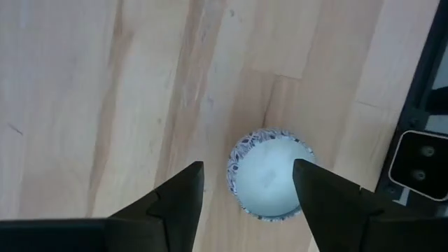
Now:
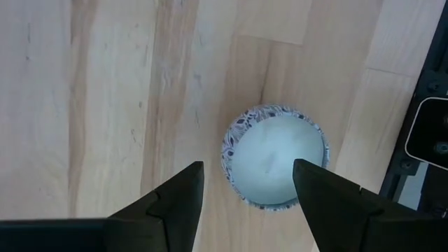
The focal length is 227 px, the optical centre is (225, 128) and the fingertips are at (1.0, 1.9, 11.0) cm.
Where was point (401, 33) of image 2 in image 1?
[385, 74]
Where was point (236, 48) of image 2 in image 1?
[245, 79]
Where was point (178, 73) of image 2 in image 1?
[194, 96]
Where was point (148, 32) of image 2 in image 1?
[173, 60]
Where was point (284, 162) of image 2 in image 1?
[281, 179]
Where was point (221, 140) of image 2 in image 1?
[227, 156]
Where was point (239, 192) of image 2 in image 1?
[240, 202]
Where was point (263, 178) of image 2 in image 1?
[262, 192]
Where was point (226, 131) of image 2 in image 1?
[232, 149]
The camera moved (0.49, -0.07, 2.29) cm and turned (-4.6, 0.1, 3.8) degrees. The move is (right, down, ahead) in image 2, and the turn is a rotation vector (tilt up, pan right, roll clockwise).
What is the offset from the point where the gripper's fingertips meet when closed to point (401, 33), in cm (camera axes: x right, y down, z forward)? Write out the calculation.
Same point in image 1: (385, 74)
Lens distortion: small
With the camera's turn undone = (385, 74) rotated by (4.6, -0.1, -3.8) degrees = (384, 44)
Disparity in x = 384 - 401 = -17 px
Pixels from centre = 384 - 225 = 159 px
Depth = (focal length × move right - pixels from centre × move ahead) / disparity = (227 × 0.49 - 159 × 2.29) / (-17) = (111.23 - 364.11) / (-17) = -252.88 / (-17) = 14.9 cm
Right of the camera ≈ 11.7 cm
Down from the camera ≈ -6.3 cm
From the fingertips = (right, down, depth) - fingertips = (11.7, -6.3, 14.9) - (1.0, 1.9, 11.0) = (10.7, -8.2, 3.9) cm
Between the fingers? no
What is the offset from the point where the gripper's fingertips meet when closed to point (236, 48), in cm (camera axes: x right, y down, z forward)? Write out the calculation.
Same point in image 1: (245, 79)
Lens distortion: small
With the camera's turn undone = (245, 79) rotated by (4.6, -0.1, -3.8) degrees = (241, 58)
Disparity in y = 58 - 48 = 10 px
Pixels from centre = 58 - 128 = -70 px
Depth = (focal length × move down - pixels from centre × move ahead) / disparity = (227 × (-0.07) - (-70) × 2.29) / 10 = (-15.89 - (-160.3)) / 10 = 144.41 / 10 = 14.4 cm
Right of the camera = (x - centre x) × depth / focal length = (236 - 225) × 14.4 / 227 = 0.7 cm
Down from the camera = (y - centre y) × depth / focal length = (48 - 128) × 14.4 / 227 = -5.1 cm
From the fingertips = (right, down, depth) - fingertips = (0.7, -5.1, 14.4) - (1.0, 1.9, 11.0) = (-0.3, -7.0, 3.4) cm
Between the fingers? no
